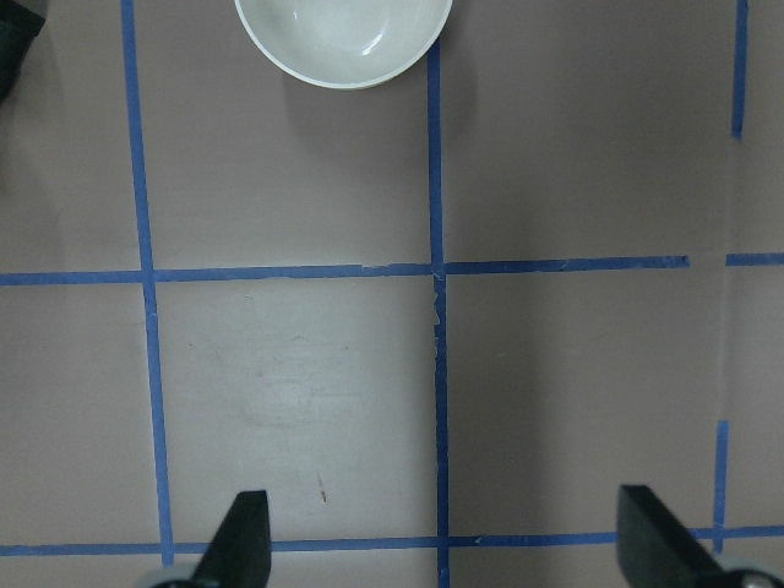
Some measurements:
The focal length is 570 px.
What's the remaining forward stroke to the bowl near (333, 43)?
A: 0.081m
B: 0.160m
C: 0.316m
C
What lateral offset do the fingertips have to make up to be aligned with the bowl near (333, 43)?
A: right: 0.064m
B: left: 0.064m
B
